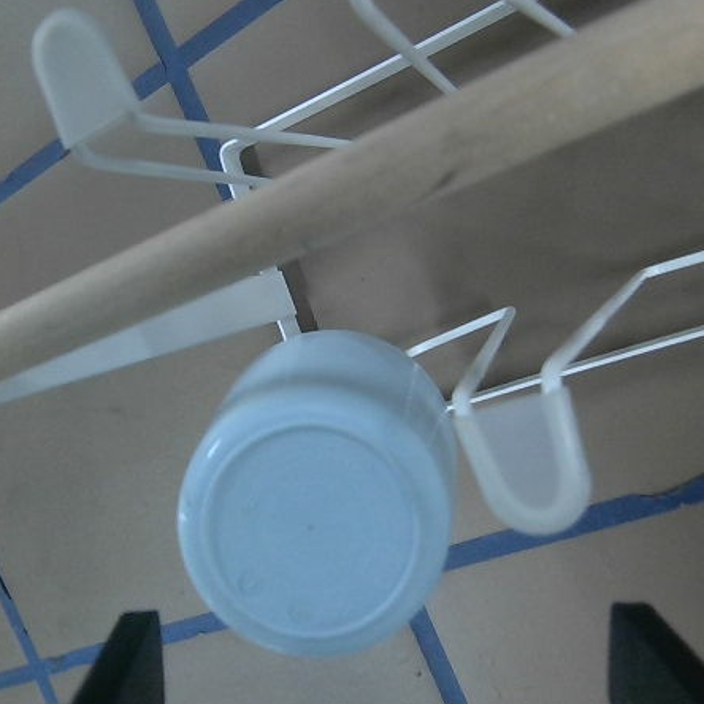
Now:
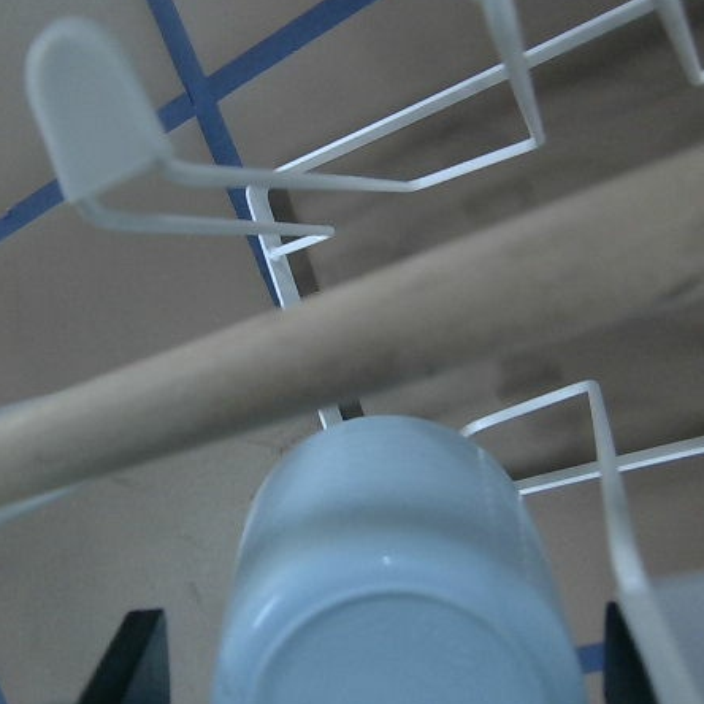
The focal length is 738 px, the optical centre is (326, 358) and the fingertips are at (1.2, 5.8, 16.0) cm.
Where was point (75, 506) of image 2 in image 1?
[77, 435]
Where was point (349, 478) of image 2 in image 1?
[292, 362]
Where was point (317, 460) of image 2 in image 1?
[272, 356]
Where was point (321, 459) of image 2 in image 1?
[275, 355]
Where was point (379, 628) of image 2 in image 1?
[297, 453]
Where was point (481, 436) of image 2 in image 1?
[421, 359]
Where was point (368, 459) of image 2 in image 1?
[308, 351]
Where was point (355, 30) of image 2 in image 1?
[306, 4]
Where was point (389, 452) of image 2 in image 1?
[322, 345]
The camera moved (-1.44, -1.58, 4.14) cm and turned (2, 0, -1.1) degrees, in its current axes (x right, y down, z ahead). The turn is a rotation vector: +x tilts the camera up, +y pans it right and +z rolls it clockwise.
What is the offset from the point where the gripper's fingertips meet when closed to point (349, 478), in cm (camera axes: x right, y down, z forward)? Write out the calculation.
Same point in image 1: (292, 362)
Lens distortion: small
Corrected for the turn = (292, 362) rotated by (-2, 0, 1.1) degrees = (292, 387)
Shift in y = 387 - 478 = -91 px
Pixels from centre = 387 - 358 = 29 px
Depth = (focal length * move down - pixels from centre * move ahead) / shift = (738 * (-1.58) - 29 * 4.14) / (-91) = (-1166.04 - 120.06) / (-91) = -1286.1 / (-91) = 14.1 cm
Right of the camera = (x - centre x) * depth / focal length = (349 - 326) * 14.1 / 738 = 0.4 cm
Down from the camera = (y - centre y) * depth / focal length = (478 - 358) * 14.1 / 738 = 2.3 cm
Offset = (right, down, depth) - fingertips = (0.4, 2.3, 14.1) - (1.2, 5.8, 16.0) = (-0.8, -3.5, -1.9) cm
Between the fingers? no
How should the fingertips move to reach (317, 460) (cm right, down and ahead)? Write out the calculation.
Same point in image 1: (272, 356)
Lens distortion: small
Corrected for the turn = (272, 356) rotated by (-2, 0, 1.1) degrees = (272, 381)
Shift in y = 381 - 460 = -79 px
Pixels from centre = 381 - 358 = 23 px
Depth = (focal length * move down - pixels from centre * move ahead) / shift = (738 * (-1.58) - 23 * 4.14) / (-79) = (-1166.04 - 95.22) / (-79) = -1261.26 / (-79) = 16.0 cm
Right of the camera = (x - centre x) * depth / focal length = (317 - 326) * 16.0 / 738 = -0.2 cm
Down from the camera = (y - centre y) * depth / focal length = (460 - 358) * 16.0 / 738 = 2.2 cm
Offset = (right, down, depth) - fingertips = (-0.2, 2.2, 16.0) - (1.2, 5.8, 16.0) = (-1.4, -3.6, 0.0) cm
Between the fingers? no
